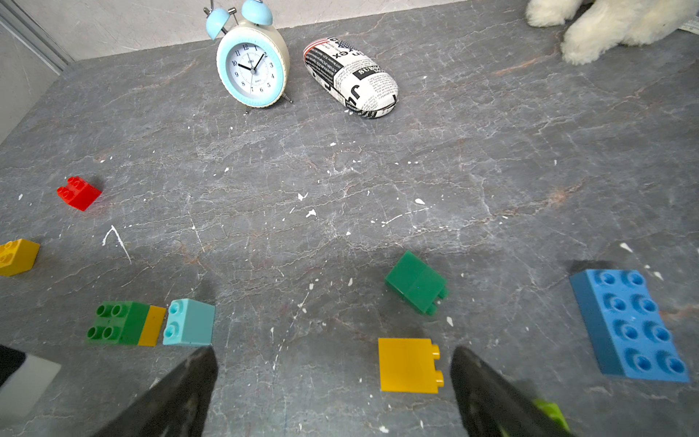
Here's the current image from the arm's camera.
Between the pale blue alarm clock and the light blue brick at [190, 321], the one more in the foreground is the light blue brick.
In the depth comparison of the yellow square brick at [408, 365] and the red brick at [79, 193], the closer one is the yellow square brick.
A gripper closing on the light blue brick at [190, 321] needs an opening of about 1.5 inches.
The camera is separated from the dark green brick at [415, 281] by 7.8 inches.
